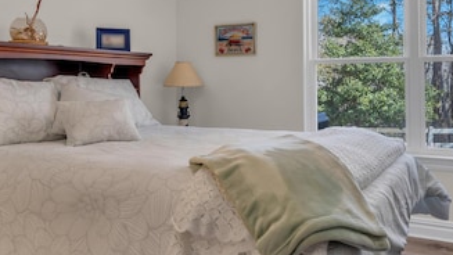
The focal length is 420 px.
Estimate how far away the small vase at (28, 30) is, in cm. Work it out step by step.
Endpoints: (9, 30), (47, 30)
True size: about 25.9 cm
Size in pixels = 47 - 9 = 38 px
Distance from the camera = focal length * true size / size in pixels = 420 * 25.9 / 38 = 286.3 cm
